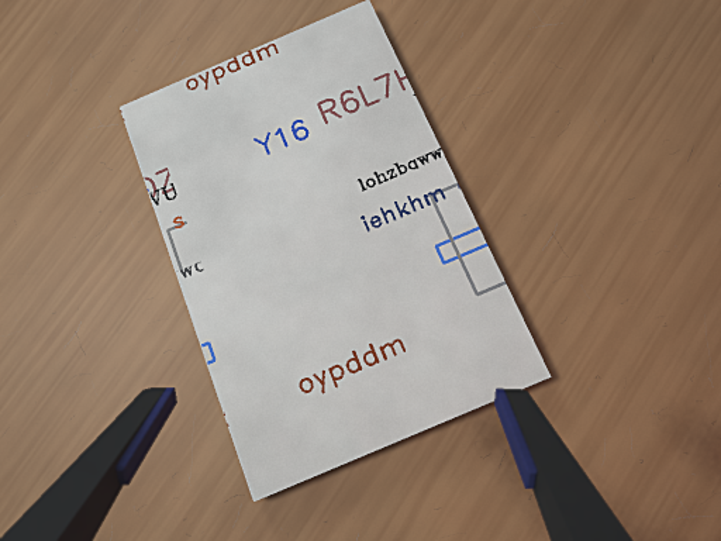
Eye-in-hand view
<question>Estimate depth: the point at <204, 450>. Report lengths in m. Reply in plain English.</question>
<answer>In camera coordinates, the point at <204, 450> has a depth of 0.292 m.</answer>
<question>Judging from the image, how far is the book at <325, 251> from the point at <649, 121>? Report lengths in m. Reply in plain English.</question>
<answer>The estimated distance from the point at <649, 121> to the book at <325, 251> is 0.204 m.</answer>
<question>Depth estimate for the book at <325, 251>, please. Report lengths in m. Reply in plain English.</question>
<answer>The book at <325, 251> has a depth from the camera of 0.295 m.</answer>
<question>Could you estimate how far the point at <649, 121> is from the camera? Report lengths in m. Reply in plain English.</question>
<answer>The distance from the camera to the point at <649, 121> is 0.303 m.</answer>
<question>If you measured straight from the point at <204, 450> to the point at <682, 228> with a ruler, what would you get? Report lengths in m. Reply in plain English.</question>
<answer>The distance of the point at <204, 450> from the point at <682, 228> is about 0.295 m.</answer>
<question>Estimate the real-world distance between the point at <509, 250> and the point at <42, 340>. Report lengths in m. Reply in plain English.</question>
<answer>The point at <509, 250> and the point at <42, 340> are 0.282 m apart.</answer>
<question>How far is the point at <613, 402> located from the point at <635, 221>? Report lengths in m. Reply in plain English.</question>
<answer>Going straight from the point at <613, 402> to the point at <635, 221> covers 0.101 m.</answer>
